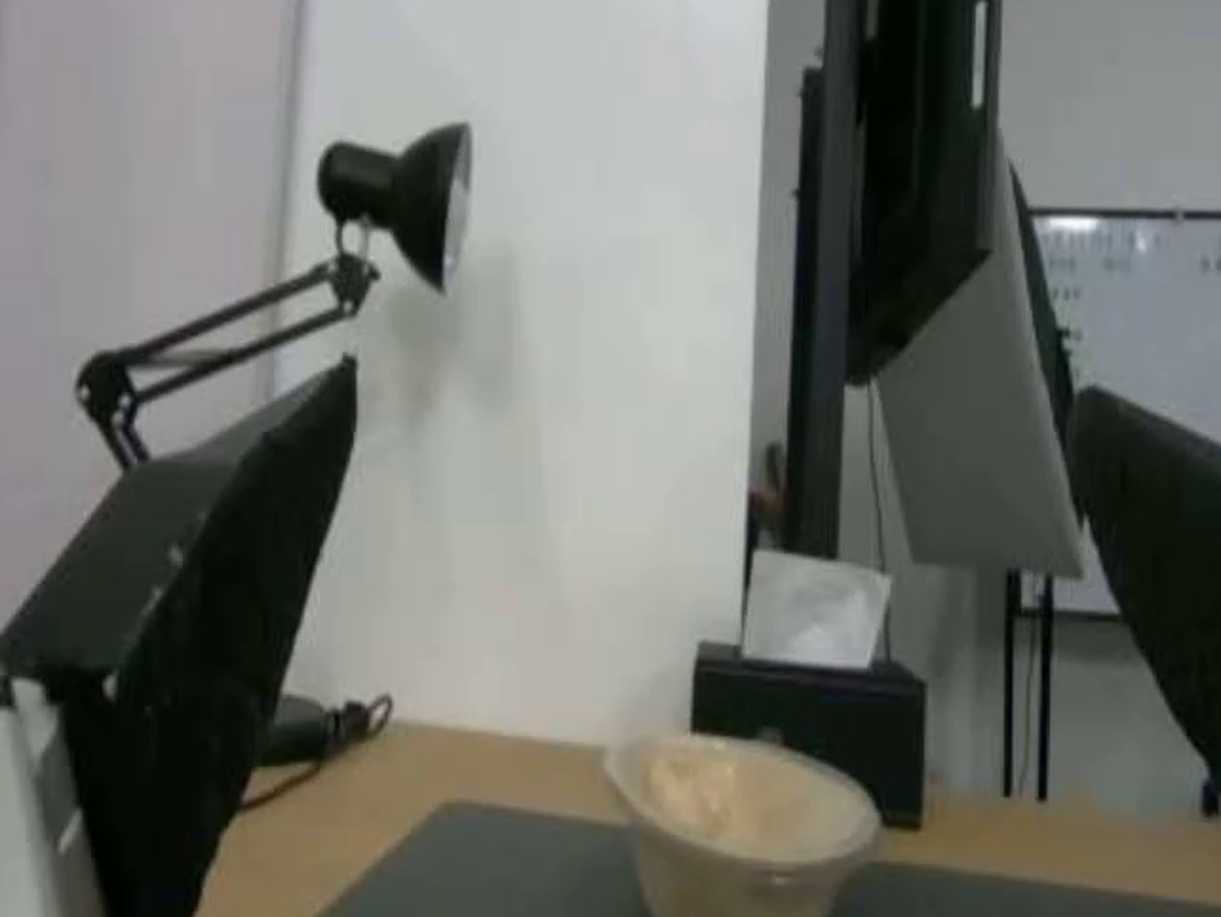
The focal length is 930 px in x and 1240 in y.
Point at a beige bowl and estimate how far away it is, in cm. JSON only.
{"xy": [744, 860], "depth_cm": 46.0}
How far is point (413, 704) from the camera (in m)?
0.99
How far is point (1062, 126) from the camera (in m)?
2.90
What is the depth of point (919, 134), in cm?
102.9
